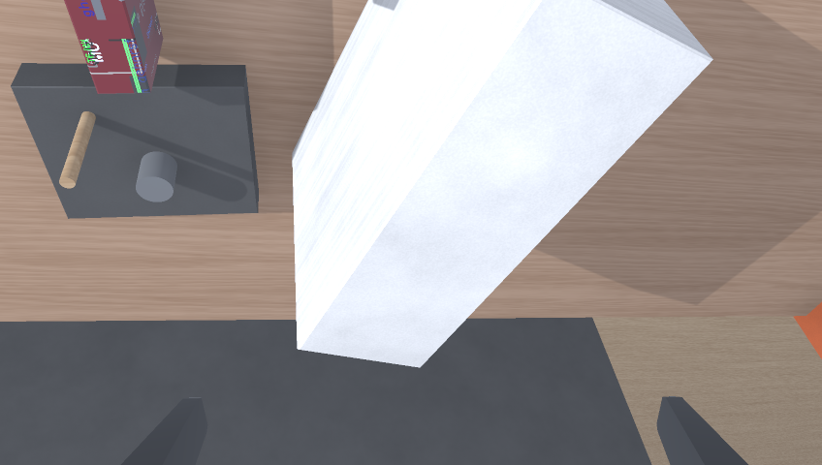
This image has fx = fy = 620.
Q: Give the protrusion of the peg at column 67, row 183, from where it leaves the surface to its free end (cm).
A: 4.5
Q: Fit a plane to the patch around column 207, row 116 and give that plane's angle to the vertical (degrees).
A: 90
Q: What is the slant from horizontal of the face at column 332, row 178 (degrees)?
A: 90
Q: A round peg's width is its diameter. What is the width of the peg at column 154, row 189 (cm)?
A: 1.7
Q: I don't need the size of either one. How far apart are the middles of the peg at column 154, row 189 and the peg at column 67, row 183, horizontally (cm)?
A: 4.0
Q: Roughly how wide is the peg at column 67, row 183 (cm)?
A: 0.6
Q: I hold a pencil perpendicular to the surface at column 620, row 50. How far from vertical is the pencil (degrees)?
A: 0
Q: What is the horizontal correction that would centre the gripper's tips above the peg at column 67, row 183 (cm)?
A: 13.7
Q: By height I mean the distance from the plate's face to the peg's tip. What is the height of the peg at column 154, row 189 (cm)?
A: 1.8
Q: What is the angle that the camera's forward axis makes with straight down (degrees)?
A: 49
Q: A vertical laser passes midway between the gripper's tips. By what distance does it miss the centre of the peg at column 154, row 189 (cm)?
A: 13.4
